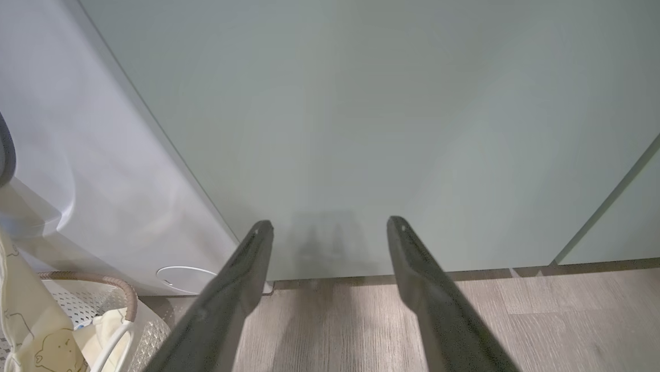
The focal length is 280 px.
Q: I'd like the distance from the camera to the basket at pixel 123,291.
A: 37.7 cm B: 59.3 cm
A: A
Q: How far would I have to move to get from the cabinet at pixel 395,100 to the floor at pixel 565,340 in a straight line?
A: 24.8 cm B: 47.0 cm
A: B
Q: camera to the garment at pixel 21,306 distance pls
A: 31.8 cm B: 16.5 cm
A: A
